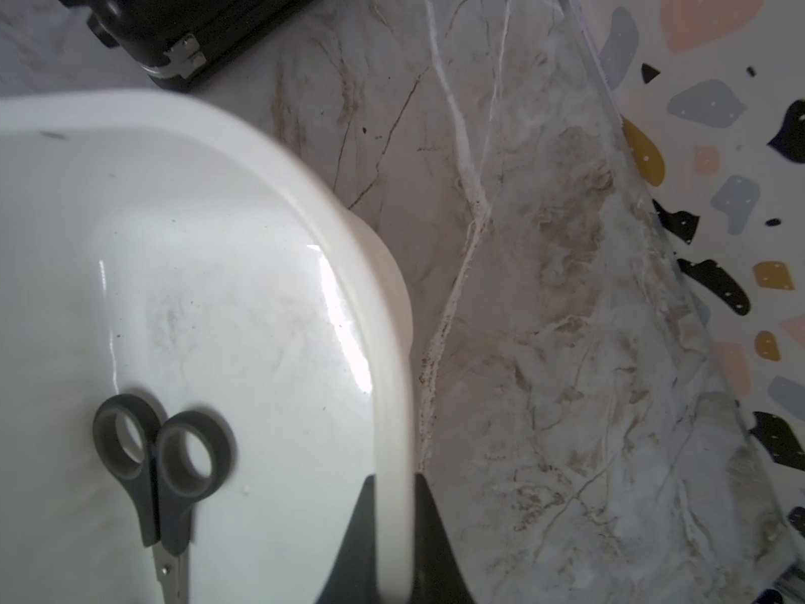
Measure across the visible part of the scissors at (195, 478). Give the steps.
True span ~ 4.3 cm
Edges: (134, 506), (230, 463)
Span in the image = sqrt((230 - 134)**2 + (506 - 463)**2) = 105 px
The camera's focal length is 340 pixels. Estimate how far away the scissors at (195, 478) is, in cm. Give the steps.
Depth = focal length * true span / span in the image = 340 * 4.3 / 105 = 13.9 cm
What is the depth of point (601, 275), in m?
0.248
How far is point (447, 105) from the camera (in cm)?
21.6
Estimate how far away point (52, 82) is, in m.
0.178
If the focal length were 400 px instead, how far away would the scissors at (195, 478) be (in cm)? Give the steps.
Depth = focal length * true span / span in the image = 400 * 4.3 / 105 = 16.4 cm
